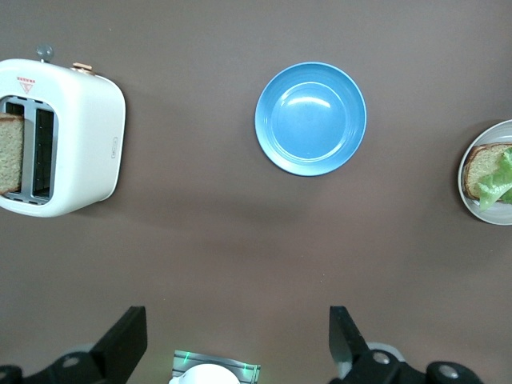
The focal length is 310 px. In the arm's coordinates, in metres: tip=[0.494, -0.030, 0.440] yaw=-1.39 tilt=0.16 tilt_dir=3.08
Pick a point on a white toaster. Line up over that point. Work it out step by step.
White toaster: at (72, 108)
Spot straight below the gripper: (262, 171)
Error right in the picture ≈ -0.260 m
Error up in the picture ≈ 0.120 m
Picture right, in the arm's axes = (cos(yaw), sin(yaw)) = (cos(-1.39), sin(-1.39)) = (0.180, -0.984)
Picture up, in the arm's axes = (-sin(yaw), cos(yaw)) = (0.984, 0.180)
Move = error right · picture right + error up · picture up = -0.260 · (0.180, -0.984) + 0.120 · (0.984, 0.180) = (0.071, 0.277) m
New position = tip + move = (0.494, -0.030) + (0.071, 0.277) = (0.565, 0.247) m
Distance to move = √(0.071² + 0.277²) = 0.286 m
Lined up before the move (within 0.02 m)? 0.286 ≥ 0.02, so no
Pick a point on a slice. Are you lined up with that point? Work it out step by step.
Slice: at (11, 123)
Spot straight below the gripper: (262, 171)
Error right in the picture ≈ -0.335 m
Error up in the picture ≈ 0.101 m
Picture right, in the arm's axes = (cos(yaw), sin(yaw)) = (cos(-1.39), sin(-1.39)) = (0.180, -0.984)
Picture up, in the arm's axes = (-sin(yaw), cos(yaw)) = (0.984, 0.180)
Move = error right · picture right + error up · picture up = -0.335 · (0.180, -0.984) + 0.101 · (0.984, 0.180) = (0.039, 0.348) m
New position = tip + move = (0.494, -0.030) + (0.039, 0.348) = (0.533, 0.318) m
Distance to move = √(0.039² + 0.348²) = 0.350 m
Lined up (within 0.02 m)? 0.350 ≥ 0.02, so no
